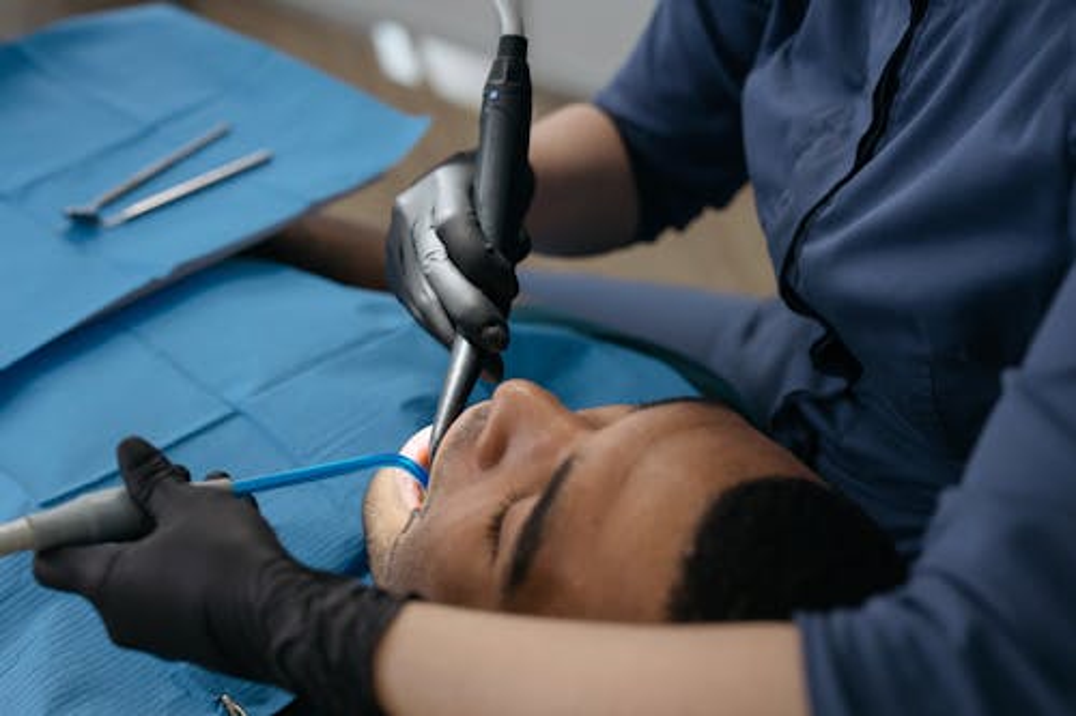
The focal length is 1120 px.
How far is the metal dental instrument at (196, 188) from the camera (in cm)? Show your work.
Edge pixels: (102, 225), (272, 152)
Actual span ≈ 20.2 cm
Apparent span = sqrt((272 - 102)^2 + (225 - 152)^2) = 185 px
Depth = focal length * actual span / apparent span = 1120 * 20.2 / 185 = 122.3 cm
